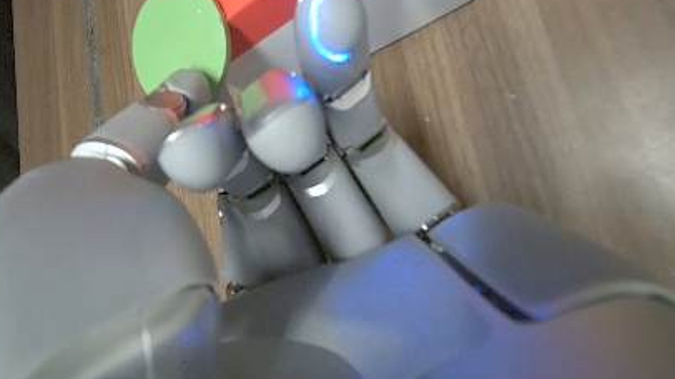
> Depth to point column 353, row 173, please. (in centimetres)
Its depth is about 10.1 centimetres.
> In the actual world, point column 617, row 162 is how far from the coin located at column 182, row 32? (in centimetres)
Looks like 15.3 centimetres.
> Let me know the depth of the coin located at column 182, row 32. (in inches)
Depth: 4.7 inches.
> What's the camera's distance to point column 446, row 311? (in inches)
Estimated at 2.7 inches.
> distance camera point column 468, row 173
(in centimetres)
16.9 centimetres from the camera.
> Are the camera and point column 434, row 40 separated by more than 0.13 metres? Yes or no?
yes
